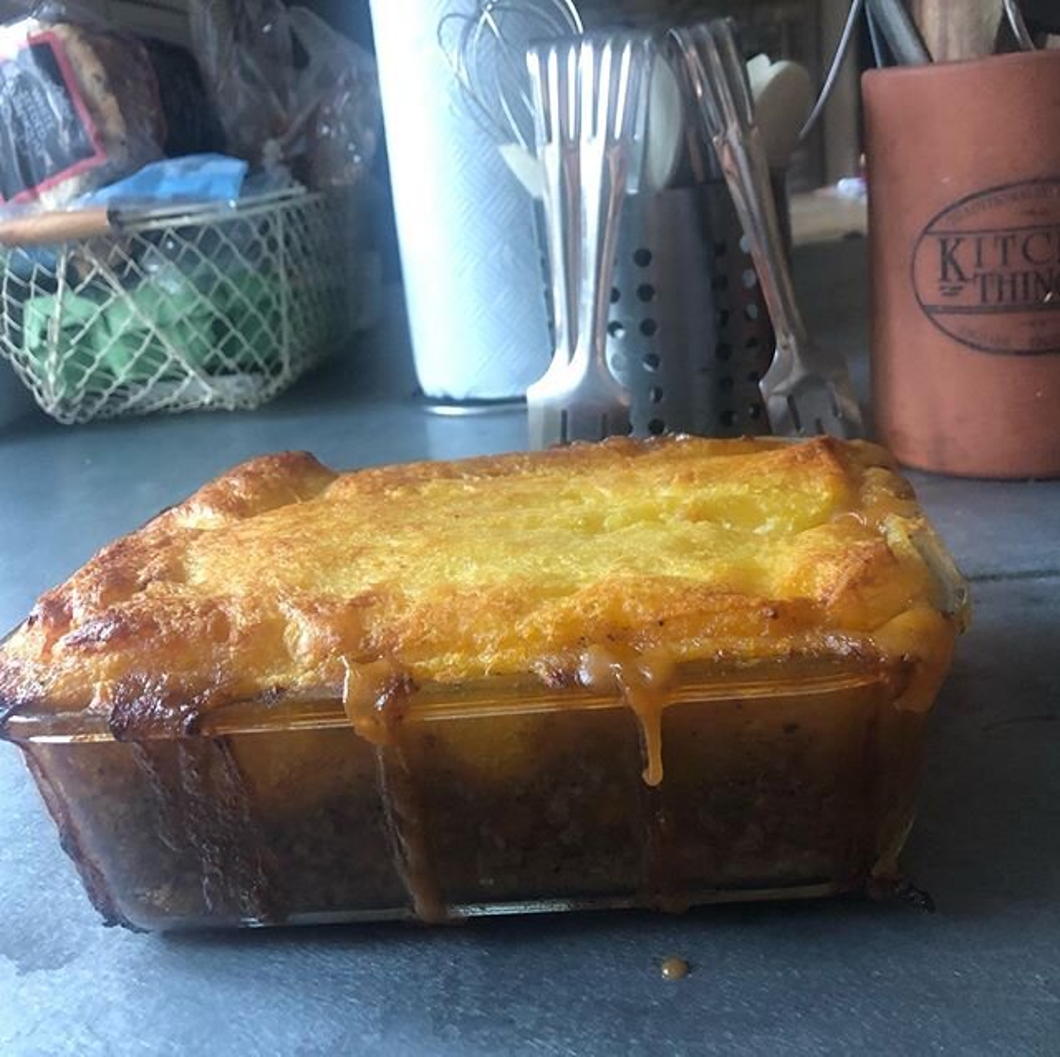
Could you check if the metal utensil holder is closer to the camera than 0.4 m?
no

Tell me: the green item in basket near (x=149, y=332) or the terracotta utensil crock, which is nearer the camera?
the terracotta utensil crock

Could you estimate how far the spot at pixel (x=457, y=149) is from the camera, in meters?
0.991 m

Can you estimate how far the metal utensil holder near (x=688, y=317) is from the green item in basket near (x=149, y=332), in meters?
0.316 m

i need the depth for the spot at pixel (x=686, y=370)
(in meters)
0.888 m

